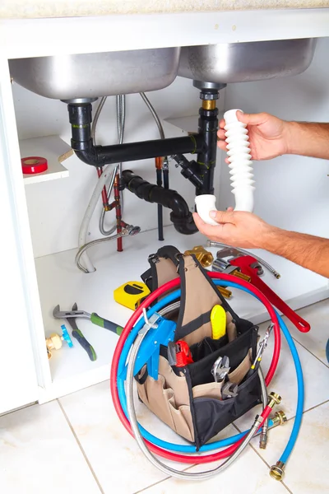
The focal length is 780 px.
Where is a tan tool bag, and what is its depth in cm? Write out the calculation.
Location: (196, 378)
Edge pixels: (192, 256), (204, 442)
Apparent size = sqrt((204 - 192)^2 + (442 - 256)^2) = 186 px
Real size: about 36.2 cm
Depth = focal length * real size / apparent size = 780 * 36.2 / 186 = 151.8 cm
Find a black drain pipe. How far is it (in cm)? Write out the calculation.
Location: (122, 149)
Edge pixels: (72, 136), (201, 151)
Apparent size = sqrt((201 - 72)^2 + (151 - 136)^2) = 130 px
Real size: about 28.5 cm
Depth = focal length * real size / apparent size = 780 * 28.5 / 130 = 171.0 cm
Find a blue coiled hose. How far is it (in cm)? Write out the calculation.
Location: (236, 436)
Edge pixels: (121, 357), (302, 410)
Apparent size = sqrt((302 - 121)^2 + (410 - 357)^2) = 189 px
Real size: about 36.9 cm
Depth = focal length * real size / apparent size = 780 * 36.9 / 189 = 152.3 cm
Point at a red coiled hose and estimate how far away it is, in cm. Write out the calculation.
Location: (130, 327)
Edge pixels: (148, 447), (235, 277)
Apparent size = sqrt((235 - 148)^2 + (447 - 277)^2) = 191 px
Real size: about 36.8 cm
Depth = focal length * real size / apparent size = 780 * 36.8 / 191 = 150.3 cm
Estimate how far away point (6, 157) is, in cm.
135.5
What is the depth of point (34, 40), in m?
1.264
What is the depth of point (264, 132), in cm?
158.2
